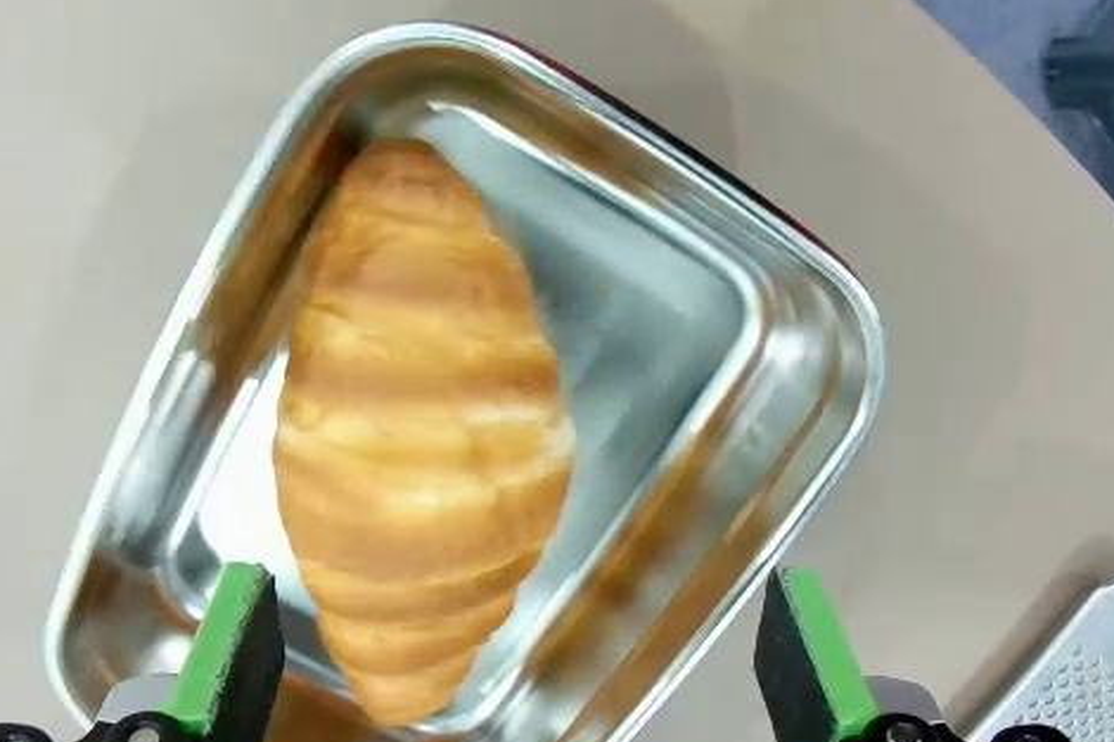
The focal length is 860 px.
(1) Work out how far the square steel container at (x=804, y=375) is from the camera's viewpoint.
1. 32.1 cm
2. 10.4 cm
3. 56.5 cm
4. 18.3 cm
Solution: 4
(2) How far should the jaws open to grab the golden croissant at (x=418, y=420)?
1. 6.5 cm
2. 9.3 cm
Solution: 1
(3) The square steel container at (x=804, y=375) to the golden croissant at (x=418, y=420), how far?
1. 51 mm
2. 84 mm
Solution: 2
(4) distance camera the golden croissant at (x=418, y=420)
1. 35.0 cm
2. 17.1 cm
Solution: 2
